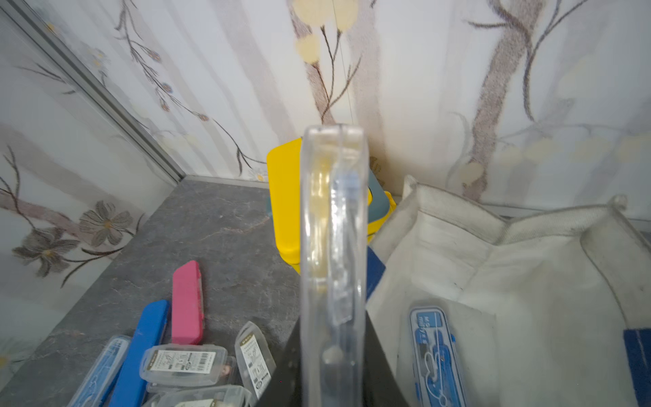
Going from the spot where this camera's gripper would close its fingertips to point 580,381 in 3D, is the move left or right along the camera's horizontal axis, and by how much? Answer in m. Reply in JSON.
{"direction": "right", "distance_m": 0.160}

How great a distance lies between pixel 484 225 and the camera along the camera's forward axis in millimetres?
170

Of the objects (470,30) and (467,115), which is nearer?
(470,30)

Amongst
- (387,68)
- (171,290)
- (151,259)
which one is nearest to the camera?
(387,68)

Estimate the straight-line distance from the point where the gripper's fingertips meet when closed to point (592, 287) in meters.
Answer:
0.180

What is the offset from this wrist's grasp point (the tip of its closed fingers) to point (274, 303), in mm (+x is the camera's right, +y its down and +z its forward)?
(-99, 127, 315)

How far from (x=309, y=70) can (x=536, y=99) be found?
1.020ft

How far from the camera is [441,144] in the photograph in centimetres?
37.3

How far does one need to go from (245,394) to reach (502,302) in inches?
13.46

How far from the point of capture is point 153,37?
41.9cm

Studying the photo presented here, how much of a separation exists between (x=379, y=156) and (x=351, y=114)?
0.311 ft

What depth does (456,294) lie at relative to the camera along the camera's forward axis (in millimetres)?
267

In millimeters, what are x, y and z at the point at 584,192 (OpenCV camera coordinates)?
(384, -6, 345)

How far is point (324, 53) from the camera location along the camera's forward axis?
0.340 meters

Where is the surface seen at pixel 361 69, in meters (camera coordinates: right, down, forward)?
(0.047, -0.175, 0.336)

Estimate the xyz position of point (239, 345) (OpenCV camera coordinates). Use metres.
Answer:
(-0.146, 0.221, 0.368)

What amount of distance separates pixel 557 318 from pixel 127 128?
86.9cm

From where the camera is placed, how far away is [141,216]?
666 mm

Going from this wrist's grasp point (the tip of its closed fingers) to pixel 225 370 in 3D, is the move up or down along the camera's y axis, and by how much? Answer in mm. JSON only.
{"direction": "down", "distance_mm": 188}

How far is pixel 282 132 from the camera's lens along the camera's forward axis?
18.84 inches

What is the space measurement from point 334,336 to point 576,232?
0.190 metres

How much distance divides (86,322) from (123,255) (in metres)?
0.148

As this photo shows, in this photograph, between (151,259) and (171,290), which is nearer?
(171,290)

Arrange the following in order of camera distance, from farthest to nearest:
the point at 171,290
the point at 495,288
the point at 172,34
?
the point at 171,290, the point at 172,34, the point at 495,288

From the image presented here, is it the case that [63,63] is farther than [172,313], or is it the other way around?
[63,63]

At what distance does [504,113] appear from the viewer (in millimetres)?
309

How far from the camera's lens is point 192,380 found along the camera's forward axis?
329 mm
